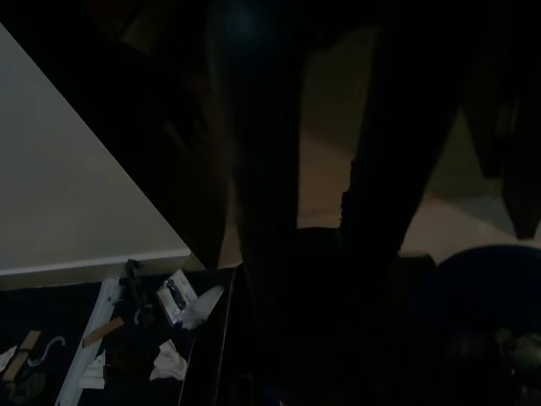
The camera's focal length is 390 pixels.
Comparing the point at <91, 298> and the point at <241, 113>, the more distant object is the point at <91, 298>.
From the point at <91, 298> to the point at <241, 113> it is 48.8 inches.
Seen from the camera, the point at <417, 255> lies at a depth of 35.9 inches.
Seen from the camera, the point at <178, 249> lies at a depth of 40.0 inches.
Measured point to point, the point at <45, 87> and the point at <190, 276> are 23.4 inches apart.
